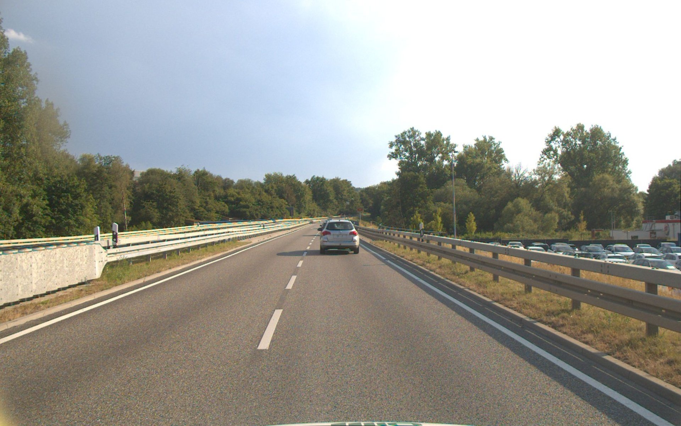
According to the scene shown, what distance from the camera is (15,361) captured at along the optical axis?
617 cm

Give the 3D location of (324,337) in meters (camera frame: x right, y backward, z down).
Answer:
(-0.29, -7.70, 1.64)

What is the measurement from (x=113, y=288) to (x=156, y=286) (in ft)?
5.46

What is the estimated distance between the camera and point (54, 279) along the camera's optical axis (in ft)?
35.2

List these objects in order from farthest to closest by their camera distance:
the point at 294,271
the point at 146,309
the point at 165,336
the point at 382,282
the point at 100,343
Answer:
the point at 294,271 → the point at 382,282 → the point at 146,309 → the point at 165,336 → the point at 100,343

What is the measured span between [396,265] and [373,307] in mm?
11136

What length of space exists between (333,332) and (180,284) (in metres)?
7.51

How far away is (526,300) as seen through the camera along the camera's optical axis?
1014 centimetres

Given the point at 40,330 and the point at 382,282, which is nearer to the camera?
the point at 40,330

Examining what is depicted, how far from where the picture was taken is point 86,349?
22.4 feet

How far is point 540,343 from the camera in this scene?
24.2 feet

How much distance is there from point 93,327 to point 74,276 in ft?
12.9

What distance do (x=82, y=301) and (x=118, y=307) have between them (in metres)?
0.76

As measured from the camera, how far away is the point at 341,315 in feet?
31.5

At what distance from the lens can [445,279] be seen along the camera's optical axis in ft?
49.0

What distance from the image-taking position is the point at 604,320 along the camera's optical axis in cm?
786

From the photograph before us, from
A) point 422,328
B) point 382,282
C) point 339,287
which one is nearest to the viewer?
point 422,328

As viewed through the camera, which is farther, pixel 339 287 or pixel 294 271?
pixel 294 271

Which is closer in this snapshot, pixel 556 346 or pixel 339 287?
pixel 556 346

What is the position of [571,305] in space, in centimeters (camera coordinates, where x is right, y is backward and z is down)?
(351, -892, 142)

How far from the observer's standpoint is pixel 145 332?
312 inches

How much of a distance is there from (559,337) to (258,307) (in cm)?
527

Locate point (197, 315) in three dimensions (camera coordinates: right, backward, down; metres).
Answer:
(-2.46, -9.47, 1.66)
